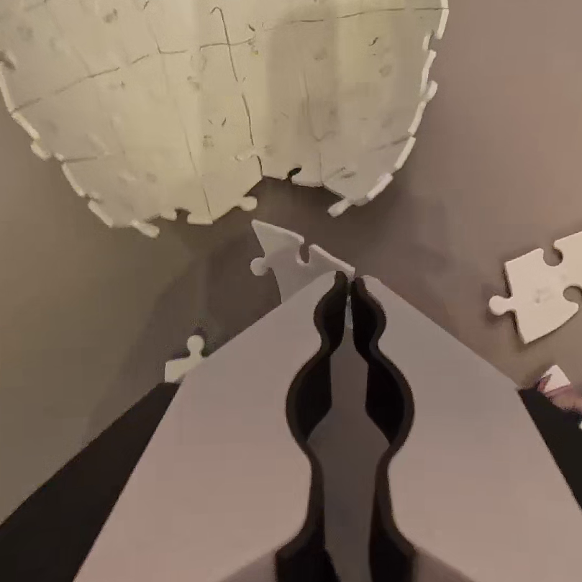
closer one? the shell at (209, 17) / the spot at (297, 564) The spot at (297, 564) is the nearer one.
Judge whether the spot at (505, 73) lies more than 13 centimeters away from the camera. yes
